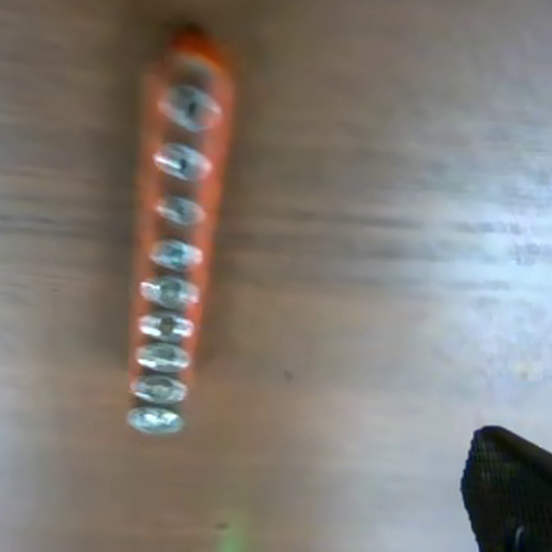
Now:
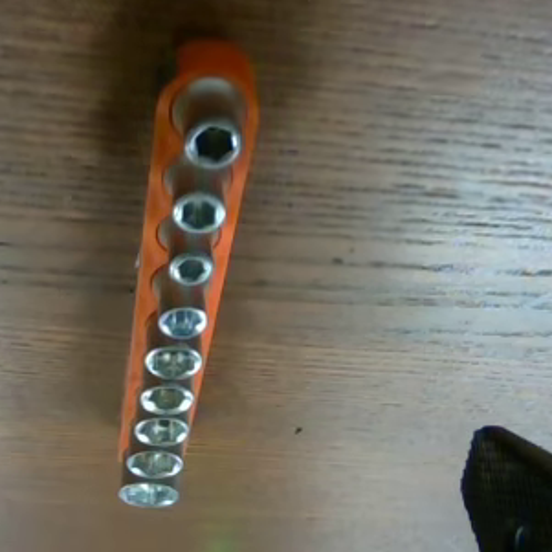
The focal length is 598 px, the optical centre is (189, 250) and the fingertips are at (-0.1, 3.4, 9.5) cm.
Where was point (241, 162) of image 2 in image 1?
[225, 135]
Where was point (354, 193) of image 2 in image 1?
[329, 158]
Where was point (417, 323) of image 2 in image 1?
[387, 275]
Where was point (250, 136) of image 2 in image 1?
[233, 114]
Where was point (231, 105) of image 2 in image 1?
[215, 88]
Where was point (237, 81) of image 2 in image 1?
[220, 68]
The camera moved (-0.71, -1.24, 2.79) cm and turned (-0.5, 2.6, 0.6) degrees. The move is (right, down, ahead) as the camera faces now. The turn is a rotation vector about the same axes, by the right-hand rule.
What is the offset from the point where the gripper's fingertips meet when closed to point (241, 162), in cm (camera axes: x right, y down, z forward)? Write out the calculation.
In image 1: (225, 135)
Lens distortion: small
Corrected for the turn = (225, 135) rotated by (0.5, -2.6, -0.6) degrees = (197, 130)
Disparity in x = 197 - 241 = -44 px
Pixels from centre = 197 - 189 = 8 px
Depth = (focal length × move right - pixels from centre × move ahead) / disparity = (598 × (-0.71) - 8 × 2.79) / (-44) = (-424.58 - 22.32) / (-44) = -446.9 / (-44) = 10.2 cm
Right of the camera = (x - centre x) × depth / focal length = (241 - 189) × 10.2 / 598 = 0.9 cm
Down from the camera = (y - centre y) × depth / focal length = (162 - 250) × 10.2 / 598 = -1.5 cm
Offset = (right, down, depth) - fingertips = (0.9, -1.5, 10.2) - (-0.1, 3.4, 9.5) = (1.0, -4.9, 0.7) cm
Between the fingers? no
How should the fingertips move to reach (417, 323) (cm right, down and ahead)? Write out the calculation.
In image 1: (387, 275)
Lens distortion: small
Corrected for the turn = (387, 275) rotated by (0.5, -2.6, -0.6) degrees = (357, 268)
Disparity in x = 357 - 417 = -60 px
Pixels from centre = 357 - 189 = 168 px
Depth = (focal length × move right - pixels from centre × move ahead) / disparity = (598 × (-0.71) - 168 × 2.79) / (-60) = (-424.58 - 468.72) / (-60) = -893.3 / (-60) = 14.9 cm
Right of the camera = (x - centre x) × depth / focal length = (417 - 189) × 14.9 / 598 = 5.7 cm
Down from the camera = (y - centre y) × depth / focal length = (323 - 250) × 14.9 / 598 = 1.8 cm
Offset = (right, down, depth) - fingertips = (5.7, 1.8, 14.9) - (-0.1, 3.4, 9.5) = (5.8, -1.6, 5.4) cm
Between the fingers? no
